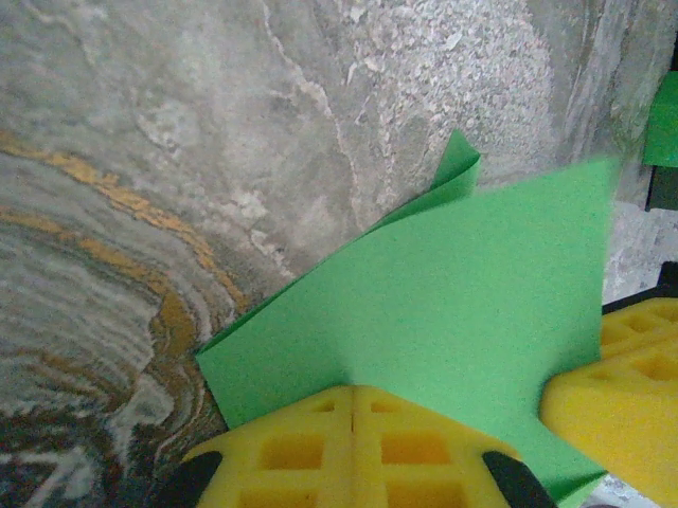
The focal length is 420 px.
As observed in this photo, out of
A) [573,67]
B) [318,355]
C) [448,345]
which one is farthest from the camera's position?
[573,67]

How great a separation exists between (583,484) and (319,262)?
0.12 m

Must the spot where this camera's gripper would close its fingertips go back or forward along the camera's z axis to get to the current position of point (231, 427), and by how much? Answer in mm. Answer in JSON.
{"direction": "back", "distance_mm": 23}

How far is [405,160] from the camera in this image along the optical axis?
8.6 cm

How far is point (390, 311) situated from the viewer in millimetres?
89

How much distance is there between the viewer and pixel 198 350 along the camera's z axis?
6.2cm

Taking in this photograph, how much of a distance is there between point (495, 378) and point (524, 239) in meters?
0.04

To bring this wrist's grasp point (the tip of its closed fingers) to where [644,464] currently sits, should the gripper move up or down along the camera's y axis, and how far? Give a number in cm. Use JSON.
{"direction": "down", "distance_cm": 1.7}

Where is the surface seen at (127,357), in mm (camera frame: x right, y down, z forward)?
(-28, 13, 54)

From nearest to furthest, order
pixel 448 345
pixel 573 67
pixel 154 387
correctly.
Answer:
pixel 154 387 < pixel 448 345 < pixel 573 67

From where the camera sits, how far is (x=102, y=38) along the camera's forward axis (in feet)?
0.14

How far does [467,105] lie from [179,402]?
86mm

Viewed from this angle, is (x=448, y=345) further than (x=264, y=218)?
Yes

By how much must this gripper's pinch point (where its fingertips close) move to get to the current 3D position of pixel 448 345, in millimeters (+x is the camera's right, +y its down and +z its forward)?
(24, -13, 7)

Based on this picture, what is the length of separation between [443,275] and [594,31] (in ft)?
0.38

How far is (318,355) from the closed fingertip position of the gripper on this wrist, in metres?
0.02

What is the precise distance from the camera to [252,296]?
6.7 cm

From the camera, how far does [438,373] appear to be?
10.1cm

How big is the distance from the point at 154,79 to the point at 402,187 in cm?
5.3

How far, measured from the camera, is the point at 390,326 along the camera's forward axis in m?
0.09

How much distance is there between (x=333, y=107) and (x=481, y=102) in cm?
5.1

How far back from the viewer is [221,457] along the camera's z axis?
0.06 metres

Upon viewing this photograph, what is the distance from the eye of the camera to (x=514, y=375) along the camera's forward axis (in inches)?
4.32

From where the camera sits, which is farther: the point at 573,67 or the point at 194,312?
the point at 573,67

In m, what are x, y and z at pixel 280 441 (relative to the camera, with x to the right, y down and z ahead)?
(-0.011, 0.032, 0.070)

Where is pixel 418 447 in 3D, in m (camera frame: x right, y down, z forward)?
(0.013, 0.033, 0.072)
